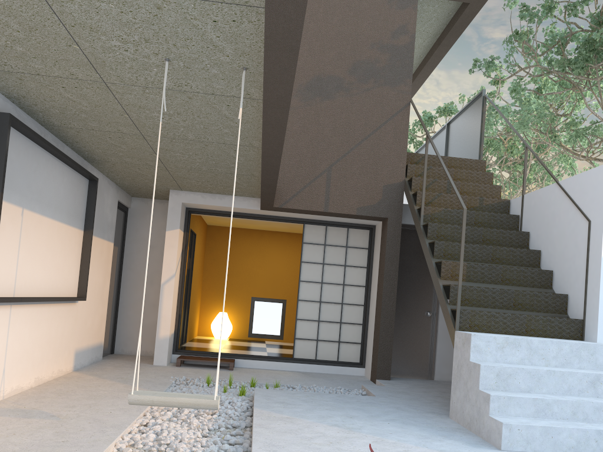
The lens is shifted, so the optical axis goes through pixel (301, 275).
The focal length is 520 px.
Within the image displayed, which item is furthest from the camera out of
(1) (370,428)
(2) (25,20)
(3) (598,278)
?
(3) (598,278)

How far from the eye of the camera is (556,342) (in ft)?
13.5

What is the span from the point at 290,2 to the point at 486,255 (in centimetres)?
390

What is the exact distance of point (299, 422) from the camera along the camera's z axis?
3.75m

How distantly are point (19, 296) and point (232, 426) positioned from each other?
1949 millimetres

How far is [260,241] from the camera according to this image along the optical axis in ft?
31.9

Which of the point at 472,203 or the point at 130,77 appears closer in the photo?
the point at 130,77

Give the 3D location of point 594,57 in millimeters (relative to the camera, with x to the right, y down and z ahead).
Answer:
(3816, -2830, 6773)

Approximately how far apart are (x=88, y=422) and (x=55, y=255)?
72.9 inches

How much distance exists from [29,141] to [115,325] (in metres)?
3.58

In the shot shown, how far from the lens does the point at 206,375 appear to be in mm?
5947

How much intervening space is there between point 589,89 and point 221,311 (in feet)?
22.2

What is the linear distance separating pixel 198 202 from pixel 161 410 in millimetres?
3088

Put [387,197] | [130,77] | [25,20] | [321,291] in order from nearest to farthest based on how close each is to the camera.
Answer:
1. [25,20]
2. [130,77]
3. [387,197]
4. [321,291]

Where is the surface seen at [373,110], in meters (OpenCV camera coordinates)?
(0.89, -2.03, 6.44)

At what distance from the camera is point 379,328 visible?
6.36 metres

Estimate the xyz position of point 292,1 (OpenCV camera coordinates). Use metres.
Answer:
(-0.03, -1.01, 1.92)

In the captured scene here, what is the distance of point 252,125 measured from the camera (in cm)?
379

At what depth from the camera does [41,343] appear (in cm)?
460

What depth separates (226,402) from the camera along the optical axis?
4459mm

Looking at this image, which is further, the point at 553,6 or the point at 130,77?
the point at 553,6

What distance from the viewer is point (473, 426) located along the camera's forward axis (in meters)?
3.89
